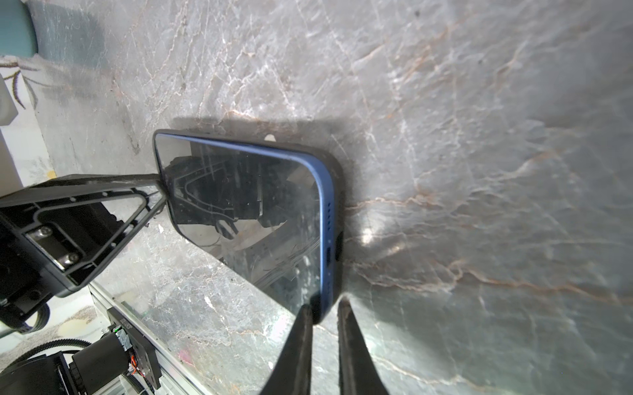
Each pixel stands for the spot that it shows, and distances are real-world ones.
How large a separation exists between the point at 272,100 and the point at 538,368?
0.134 m

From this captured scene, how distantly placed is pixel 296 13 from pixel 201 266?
0.601ft

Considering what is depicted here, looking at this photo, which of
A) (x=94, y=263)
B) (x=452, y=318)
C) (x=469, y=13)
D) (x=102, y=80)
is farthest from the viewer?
(x=102, y=80)

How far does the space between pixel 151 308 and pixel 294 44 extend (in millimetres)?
365

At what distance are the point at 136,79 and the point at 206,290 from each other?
17.0 cm

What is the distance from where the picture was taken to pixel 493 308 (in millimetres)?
73

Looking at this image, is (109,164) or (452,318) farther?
(109,164)

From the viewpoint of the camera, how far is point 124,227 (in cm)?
15.6

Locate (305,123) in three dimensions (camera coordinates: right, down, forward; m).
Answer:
(-0.008, -0.027, 0.098)

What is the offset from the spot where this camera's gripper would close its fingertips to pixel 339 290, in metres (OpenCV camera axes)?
(0.008, -0.005, 0.013)

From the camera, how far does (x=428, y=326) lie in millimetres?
87

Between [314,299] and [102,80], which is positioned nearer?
[314,299]

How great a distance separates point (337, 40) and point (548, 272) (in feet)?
0.315

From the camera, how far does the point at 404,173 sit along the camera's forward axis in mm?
80

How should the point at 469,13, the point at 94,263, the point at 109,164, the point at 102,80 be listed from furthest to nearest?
the point at 109,164, the point at 102,80, the point at 94,263, the point at 469,13

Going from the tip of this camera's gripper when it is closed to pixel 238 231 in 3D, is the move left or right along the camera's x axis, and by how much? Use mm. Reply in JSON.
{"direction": "left", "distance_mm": 45}

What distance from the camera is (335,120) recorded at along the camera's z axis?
90 millimetres

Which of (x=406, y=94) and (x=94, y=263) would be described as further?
(x=94, y=263)

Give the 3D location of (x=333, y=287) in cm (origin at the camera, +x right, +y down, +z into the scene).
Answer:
(0.4, 4.3, 10.5)

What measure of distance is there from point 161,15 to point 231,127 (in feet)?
0.283

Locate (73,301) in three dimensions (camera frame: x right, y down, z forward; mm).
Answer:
(-616, 257, 547)

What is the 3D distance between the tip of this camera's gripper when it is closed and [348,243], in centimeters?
3.1

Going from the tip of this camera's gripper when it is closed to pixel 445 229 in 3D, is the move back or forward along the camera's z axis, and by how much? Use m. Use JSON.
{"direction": "back", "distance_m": 0.018}

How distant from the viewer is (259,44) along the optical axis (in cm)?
10.2

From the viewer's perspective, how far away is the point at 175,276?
0.738ft

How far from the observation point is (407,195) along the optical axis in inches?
3.17

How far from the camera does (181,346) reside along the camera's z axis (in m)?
0.263
